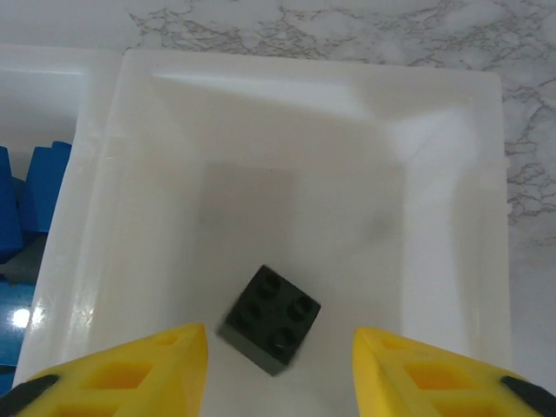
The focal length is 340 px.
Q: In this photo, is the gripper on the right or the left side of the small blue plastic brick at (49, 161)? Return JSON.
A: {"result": "right"}
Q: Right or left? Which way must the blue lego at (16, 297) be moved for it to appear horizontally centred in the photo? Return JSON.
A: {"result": "right"}
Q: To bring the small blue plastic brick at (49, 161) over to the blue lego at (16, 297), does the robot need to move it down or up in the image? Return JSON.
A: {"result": "down"}
